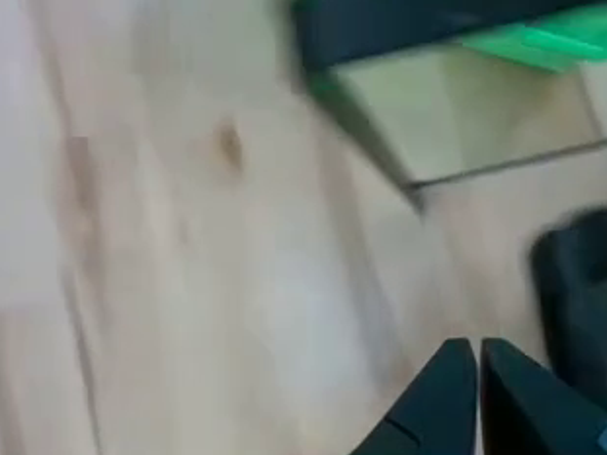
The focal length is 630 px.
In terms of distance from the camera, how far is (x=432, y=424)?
7.1 cm

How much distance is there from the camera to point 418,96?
267 millimetres

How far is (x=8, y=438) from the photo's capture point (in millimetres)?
303

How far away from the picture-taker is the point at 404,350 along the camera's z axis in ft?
0.838

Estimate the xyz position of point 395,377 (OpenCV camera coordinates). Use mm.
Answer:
(38, 61, 255)

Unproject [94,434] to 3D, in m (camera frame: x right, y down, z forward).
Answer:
(-0.088, 0.090, 0.291)

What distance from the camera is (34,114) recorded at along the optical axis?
0.320 meters

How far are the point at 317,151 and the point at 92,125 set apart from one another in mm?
104

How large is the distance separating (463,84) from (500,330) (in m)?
0.103

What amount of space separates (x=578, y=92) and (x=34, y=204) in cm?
24.2

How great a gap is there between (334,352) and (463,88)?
122 millimetres

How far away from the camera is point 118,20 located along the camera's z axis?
1.031ft

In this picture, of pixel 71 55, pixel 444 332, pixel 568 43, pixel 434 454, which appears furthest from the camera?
pixel 71 55

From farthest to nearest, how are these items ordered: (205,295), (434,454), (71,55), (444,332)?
(71,55), (205,295), (444,332), (434,454)

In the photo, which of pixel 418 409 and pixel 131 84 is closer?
pixel 418 409

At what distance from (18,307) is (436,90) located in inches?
8.12

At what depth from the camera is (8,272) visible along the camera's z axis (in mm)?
313

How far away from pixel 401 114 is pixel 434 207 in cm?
4.2

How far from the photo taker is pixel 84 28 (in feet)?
1.045

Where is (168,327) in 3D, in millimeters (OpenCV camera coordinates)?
(-56, 43, 287)

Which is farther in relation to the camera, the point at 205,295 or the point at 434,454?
the point at 205,295

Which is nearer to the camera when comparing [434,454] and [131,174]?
[434,454]

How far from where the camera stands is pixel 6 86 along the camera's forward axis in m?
0.326
